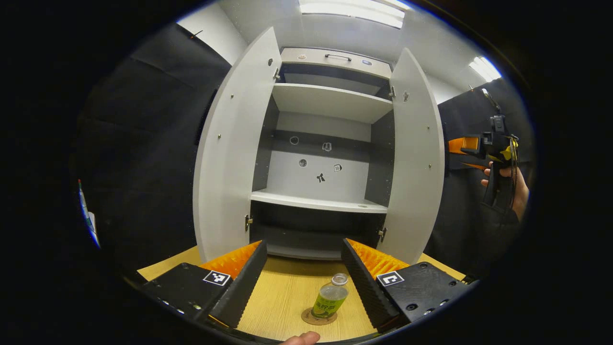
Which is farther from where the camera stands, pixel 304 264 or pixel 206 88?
pixel 206 88

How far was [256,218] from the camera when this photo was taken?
52.7 centimetres

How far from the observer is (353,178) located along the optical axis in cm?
72.3

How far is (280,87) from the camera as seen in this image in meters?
0.459

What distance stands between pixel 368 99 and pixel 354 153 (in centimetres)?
30.8

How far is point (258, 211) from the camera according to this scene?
1.800 feet

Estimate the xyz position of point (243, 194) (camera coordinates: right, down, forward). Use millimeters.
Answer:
(-171, 55, 370)

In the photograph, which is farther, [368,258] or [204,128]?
[204,128]

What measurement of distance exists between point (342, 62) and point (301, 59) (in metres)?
0.163

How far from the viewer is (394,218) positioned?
1.334 ft

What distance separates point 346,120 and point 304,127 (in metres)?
0.206

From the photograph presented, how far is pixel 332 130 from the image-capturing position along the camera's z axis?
69.6cm

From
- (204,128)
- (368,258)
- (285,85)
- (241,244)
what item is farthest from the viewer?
(285,85)

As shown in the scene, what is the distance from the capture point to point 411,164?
366 millimetres

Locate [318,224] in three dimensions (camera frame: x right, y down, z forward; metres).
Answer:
(0.042, 0.264, 0.705)

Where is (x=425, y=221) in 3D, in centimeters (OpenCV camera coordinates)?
(27.1, 12.2, 27.3)

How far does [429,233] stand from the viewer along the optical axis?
24.3 cm

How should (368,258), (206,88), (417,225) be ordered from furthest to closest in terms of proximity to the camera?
(206,88) > (417,225) > (368,258)

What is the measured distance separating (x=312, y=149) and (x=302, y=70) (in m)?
0.415

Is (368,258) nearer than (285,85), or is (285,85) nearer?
(368,258)

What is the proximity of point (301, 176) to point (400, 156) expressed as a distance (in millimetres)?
436

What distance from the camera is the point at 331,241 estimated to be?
57.7 cm

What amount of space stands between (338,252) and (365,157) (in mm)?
498
